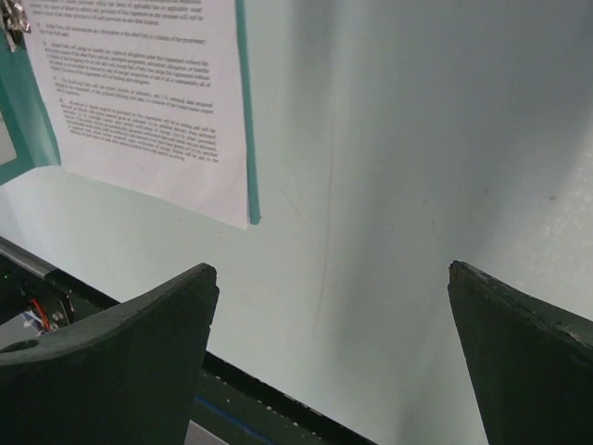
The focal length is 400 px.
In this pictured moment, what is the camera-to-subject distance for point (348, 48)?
20.4 cm

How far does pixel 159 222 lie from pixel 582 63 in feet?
1.05

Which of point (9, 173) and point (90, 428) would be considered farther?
point (9, 173)

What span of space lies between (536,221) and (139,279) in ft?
1.22

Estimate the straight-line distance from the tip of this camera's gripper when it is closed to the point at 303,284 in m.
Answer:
0.15

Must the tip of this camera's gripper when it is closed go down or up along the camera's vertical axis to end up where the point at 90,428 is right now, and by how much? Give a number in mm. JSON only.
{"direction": "down", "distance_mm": 20}

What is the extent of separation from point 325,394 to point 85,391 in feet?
1.01

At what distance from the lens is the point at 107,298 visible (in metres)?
0.50

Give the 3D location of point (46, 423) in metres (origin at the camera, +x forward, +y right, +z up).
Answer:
(0.066, -0.039, -0.032)

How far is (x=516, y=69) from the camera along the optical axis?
0.17 m

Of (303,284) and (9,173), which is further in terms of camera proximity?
(9,173)

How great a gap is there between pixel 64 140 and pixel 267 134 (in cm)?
23.0

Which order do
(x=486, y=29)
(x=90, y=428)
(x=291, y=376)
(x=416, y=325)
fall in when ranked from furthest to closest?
(x=291, y=376) > (x=416, y=325) > (x=486, y=29) > (x=90, y=428)

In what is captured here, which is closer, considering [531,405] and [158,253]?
[531,405]

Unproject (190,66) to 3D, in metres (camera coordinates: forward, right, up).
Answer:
(0.263, -0.068, 0.100)

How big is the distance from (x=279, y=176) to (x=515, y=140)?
142 mm

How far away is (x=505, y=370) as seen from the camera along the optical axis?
9.6 centimetres

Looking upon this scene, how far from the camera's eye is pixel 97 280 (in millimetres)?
478

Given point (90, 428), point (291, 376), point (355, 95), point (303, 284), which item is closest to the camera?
point (90, 428)

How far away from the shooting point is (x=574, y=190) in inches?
6.95

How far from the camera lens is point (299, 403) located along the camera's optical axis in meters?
0.38

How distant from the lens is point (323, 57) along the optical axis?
0.21 metres

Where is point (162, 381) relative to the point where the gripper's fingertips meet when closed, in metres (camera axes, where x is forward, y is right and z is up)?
(-0.043, -0.048, -0.023)

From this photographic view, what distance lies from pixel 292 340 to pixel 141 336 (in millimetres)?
254

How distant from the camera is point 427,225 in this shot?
22.4 cm

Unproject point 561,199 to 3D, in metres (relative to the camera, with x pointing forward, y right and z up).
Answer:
(0.181, 0.129, 0.011)

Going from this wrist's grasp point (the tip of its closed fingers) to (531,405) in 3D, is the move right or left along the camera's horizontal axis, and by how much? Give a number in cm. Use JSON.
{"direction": "right", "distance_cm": 3.9}
